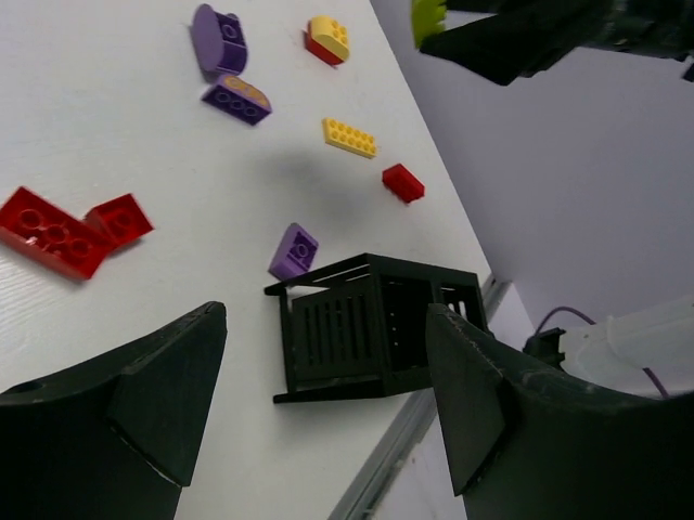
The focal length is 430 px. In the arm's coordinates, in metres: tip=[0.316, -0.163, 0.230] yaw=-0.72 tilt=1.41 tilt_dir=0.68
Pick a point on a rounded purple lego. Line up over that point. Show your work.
Rounded purple lego: at (222, 38)
Where the gripper would land: (100, 384)
Gap right in the picture ~ 0.017 m
Gap up in the picture ~ 0.320 m
Picture right, in the arm's axes = (cos(yaw), sin(yaw)) = (cos(-0.72), sin(-0.72)) = (0.752, -0.659)
Picture up, in the arm's axes = (-sin(yaw), cos(yaw)) = (0.659, 0.752)
Move = gap right * picture right + gap up * picture up = 0.017 * (0.752, -0.659) + 0.320 * (0.659, 0.752) = (0.224, 0.229) m
New position = tip + move = (0.316, -0.163) + (0.224, 0.229) = (0.540, 0.066) m
Distance to move = sqrt(0.224**2 + 0.229**2) = 0.320 m
Already lined up (within 0.02 m)? 0.320 >= 0.02, so no
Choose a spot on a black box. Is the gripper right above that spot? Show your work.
Black box: at (369, 325)
Where the gripper would land: (100, 384)
Gap right in the picture ~ 0.144 m
Gap up in the picture ~ 0.051 m
Picture right, in the arm's axes = (cos(yaw), sin(yaw)) = (cos(-0.72), sin(-0.72)) = (0.752, -0.659)
Picture up, in the arm's axes = (-sin(yaw), cos(yaw)) = (0.659, 0.752)
Move = gap right * picture right + gap up * picture up = 0.144 * (0.752, -0.659) + 0.051 * (0.659, 0.752) = (0.142, -0.057) m
New position = tip + move = (0.316, -0.163) + (0.142, -0.057) = (0.458, -0.220) m
Distance to move = sqrt(0.142**2 + (-0.057)**2) = 0.153 m
Lined up (within 0.02 m)? 0.153 >= 0.02, so no
